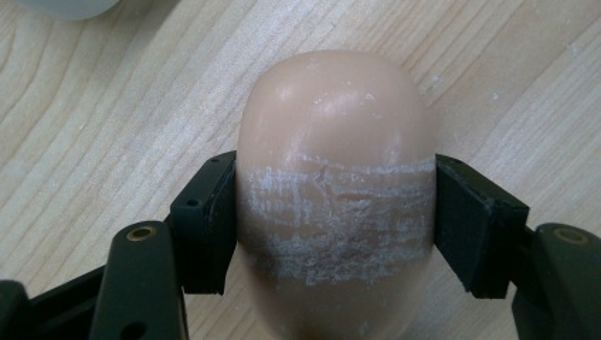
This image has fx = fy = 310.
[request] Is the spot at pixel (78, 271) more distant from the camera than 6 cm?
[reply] yep
